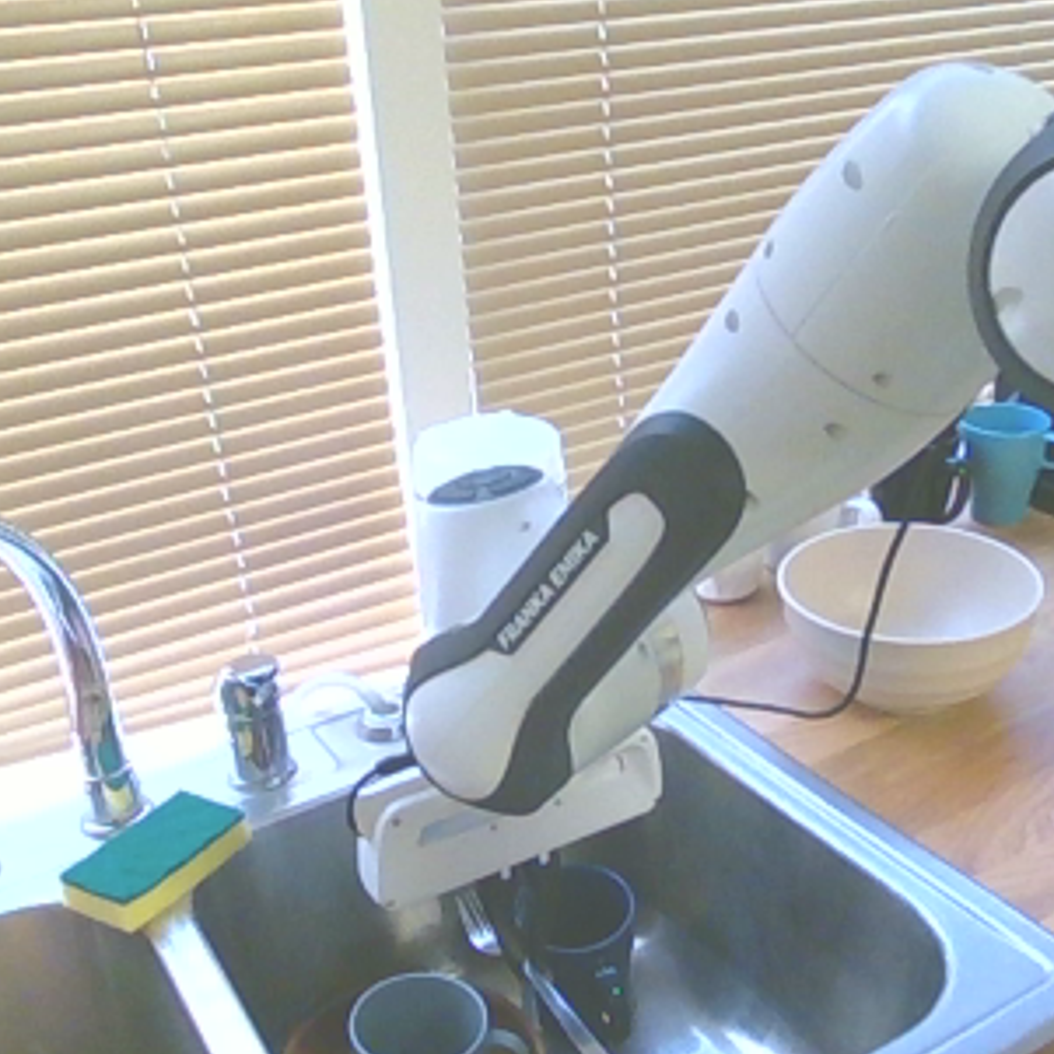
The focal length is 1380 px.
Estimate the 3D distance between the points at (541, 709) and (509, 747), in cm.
2.9
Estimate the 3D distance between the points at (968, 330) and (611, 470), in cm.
15.7
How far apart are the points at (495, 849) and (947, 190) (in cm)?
51.5
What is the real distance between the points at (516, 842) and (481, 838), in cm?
2.6
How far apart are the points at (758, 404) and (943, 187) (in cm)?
11.4
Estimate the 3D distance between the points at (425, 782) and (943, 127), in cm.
49.3
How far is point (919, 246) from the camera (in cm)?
50.5
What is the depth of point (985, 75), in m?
0.510
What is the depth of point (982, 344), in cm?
52.9
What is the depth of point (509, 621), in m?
0.636
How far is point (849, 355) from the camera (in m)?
0.536
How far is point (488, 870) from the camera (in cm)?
85.7
